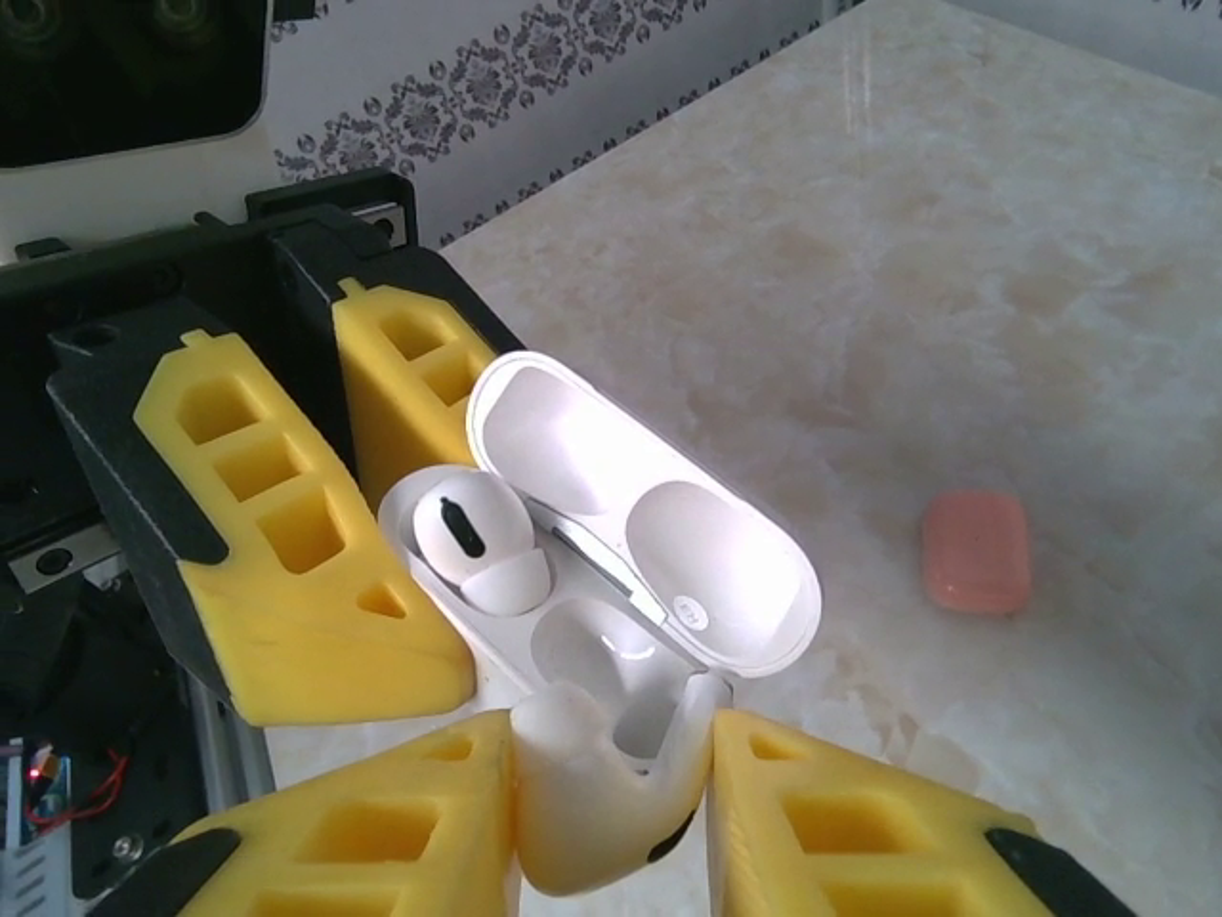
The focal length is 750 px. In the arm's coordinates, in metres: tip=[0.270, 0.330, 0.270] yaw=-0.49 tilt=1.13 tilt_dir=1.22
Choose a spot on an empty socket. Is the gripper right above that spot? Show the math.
Empty socket: at (596, 652)
Where the gripper would land: (616, 750)
Gap right in the image: about -0.003 m
Gap up in the image: about 0.013 m
Image right, in the arm's axes = (cos(yaw), sin(yaw)) = (cos(-0.49), sin(-0.49)) = (0.882, -0.471)
Image up, in the arm's axes = (-sin(yaw), cos(yaw)) = (0.471, 0.882)
Move = gap right * image right + gap up * image up = -0.003 * (0.882, -0.471) + 0.013 * (0.471, 0.882) = (0.003, 0.013) m
Target = tip + move = (0.270, 0.330) + (0.003, 0.013) = (0.273, 0.343) m
Length of the move = sqrt(0.003^2 + 0.013^2) = 0.013 m
Lined up (within 0.02 m)? 0.013 < 0.02, so yes
